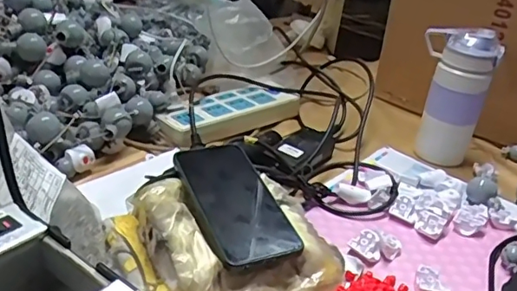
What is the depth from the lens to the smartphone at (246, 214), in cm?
52.5
